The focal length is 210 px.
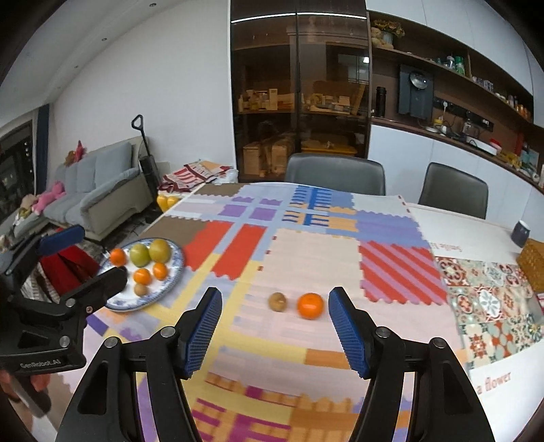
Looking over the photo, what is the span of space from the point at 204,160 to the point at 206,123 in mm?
327

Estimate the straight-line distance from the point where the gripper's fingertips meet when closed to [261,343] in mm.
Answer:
172

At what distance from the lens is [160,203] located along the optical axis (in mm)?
1263

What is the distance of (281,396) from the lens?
7.68 inches

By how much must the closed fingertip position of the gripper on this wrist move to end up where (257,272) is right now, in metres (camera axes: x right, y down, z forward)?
(-0.034, 0.031, 0.246)

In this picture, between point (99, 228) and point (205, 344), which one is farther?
point (99, 228)

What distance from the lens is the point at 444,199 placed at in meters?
0.66

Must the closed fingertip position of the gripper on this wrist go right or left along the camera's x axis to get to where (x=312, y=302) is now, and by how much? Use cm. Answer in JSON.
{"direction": "right", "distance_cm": 5.0}

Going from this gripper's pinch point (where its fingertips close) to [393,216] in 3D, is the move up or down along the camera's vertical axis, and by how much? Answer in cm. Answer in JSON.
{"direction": "up", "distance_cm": 8.8}

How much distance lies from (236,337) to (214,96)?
171.8 cm

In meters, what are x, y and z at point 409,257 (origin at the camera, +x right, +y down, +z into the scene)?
(0.294, 0.050, 0.392)

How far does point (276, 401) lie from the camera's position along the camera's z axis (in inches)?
7.47

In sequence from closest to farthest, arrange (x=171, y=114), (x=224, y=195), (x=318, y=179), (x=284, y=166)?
(x=224, y=195) → (x=318, y=179) → (x=284, y=166) → (x=171, y=114)

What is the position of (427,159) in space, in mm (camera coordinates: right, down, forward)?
(854, -422, 897)

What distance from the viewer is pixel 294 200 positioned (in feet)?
2.04

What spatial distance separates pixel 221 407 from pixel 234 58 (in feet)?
4.95

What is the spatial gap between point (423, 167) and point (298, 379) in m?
1.22

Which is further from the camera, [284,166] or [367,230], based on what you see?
[284,166]

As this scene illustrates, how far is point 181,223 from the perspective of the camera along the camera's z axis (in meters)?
0.52

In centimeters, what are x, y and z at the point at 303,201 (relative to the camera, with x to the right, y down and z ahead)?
(8.2, -9.9, 61.0)

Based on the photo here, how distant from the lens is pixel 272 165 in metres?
1.40

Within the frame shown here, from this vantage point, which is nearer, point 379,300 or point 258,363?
point 258,363

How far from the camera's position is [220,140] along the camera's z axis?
62.16 inches

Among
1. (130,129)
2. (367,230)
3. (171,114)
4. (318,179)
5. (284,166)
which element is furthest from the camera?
(130,129)

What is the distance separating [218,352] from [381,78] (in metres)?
1.68

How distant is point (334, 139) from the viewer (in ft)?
3.85

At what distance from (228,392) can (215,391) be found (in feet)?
0.05
